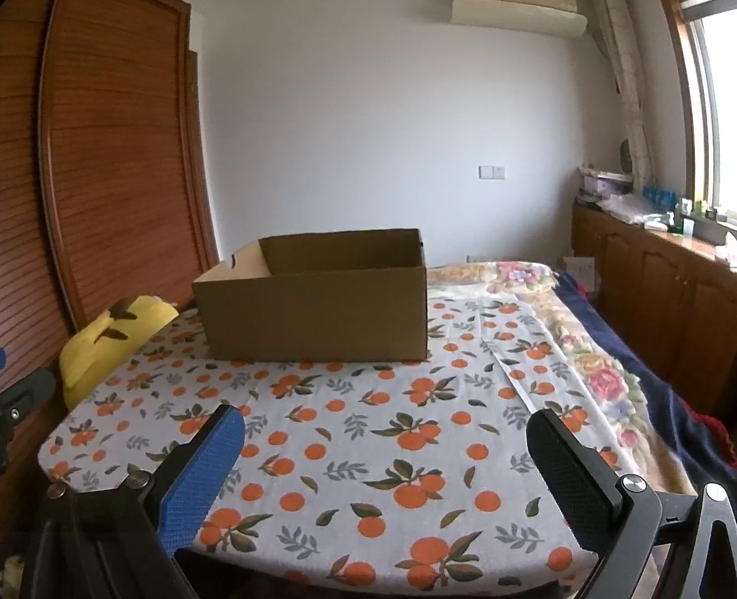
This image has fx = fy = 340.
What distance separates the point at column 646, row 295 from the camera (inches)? 48.6 inches
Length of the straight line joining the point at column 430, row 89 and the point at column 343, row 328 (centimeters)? 199.6 centimeters
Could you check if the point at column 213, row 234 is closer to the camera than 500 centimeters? Yes
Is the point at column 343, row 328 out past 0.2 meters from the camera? Yes
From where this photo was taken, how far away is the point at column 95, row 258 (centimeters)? 73.6 centimeters
